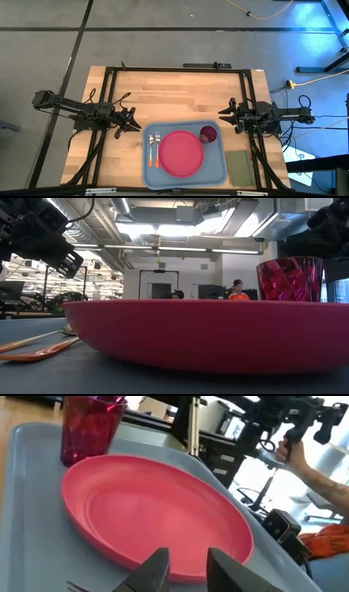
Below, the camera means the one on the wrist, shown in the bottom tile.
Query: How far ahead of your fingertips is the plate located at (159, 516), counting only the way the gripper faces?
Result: Close to 26.1 centimeters.
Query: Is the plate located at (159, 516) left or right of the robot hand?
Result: For the plate located at (159, 516), it's left.
